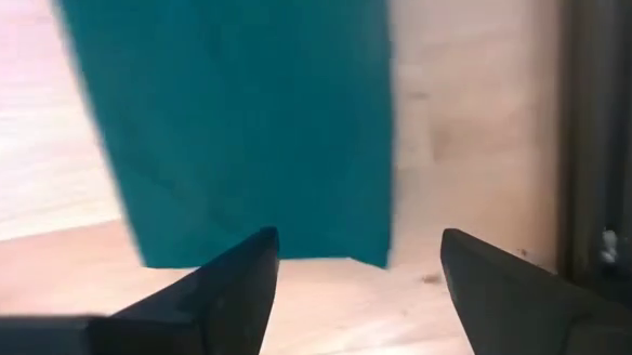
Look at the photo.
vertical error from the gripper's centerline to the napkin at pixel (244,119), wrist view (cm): up 3
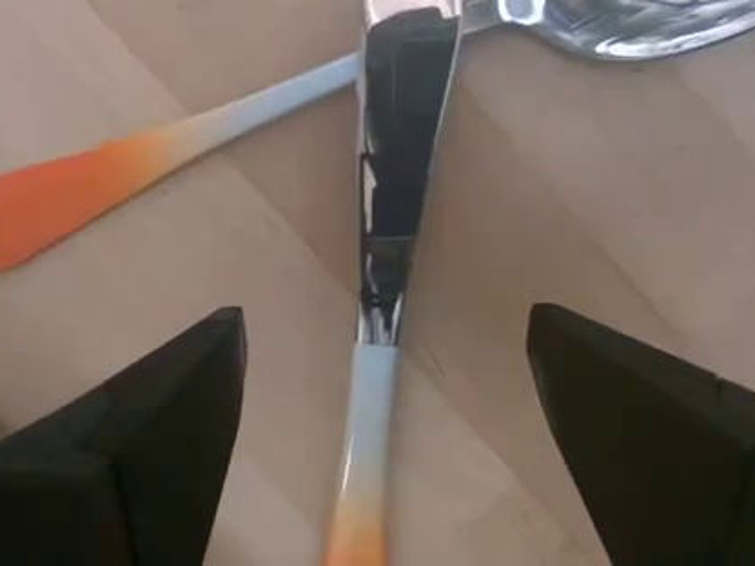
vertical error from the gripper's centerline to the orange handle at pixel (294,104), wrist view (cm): up 4
